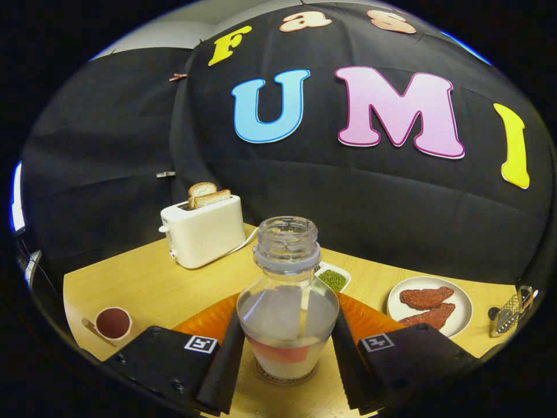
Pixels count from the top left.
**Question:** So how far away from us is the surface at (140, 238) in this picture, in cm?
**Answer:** 89.5 centimetres

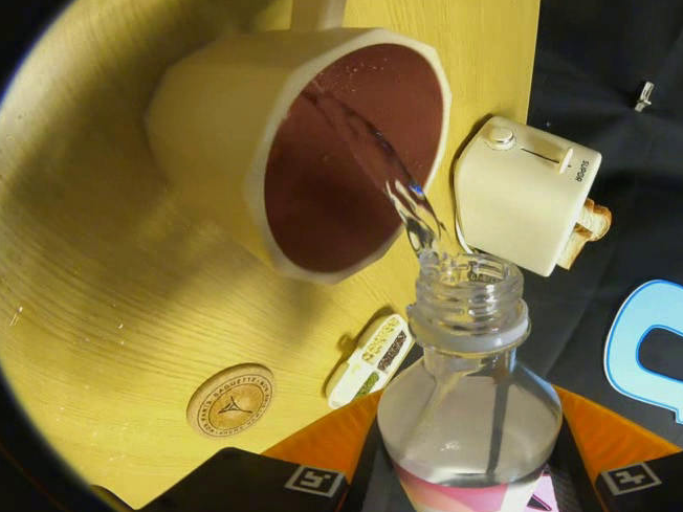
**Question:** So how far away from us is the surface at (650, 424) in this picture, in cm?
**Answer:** 35.5 centimetres

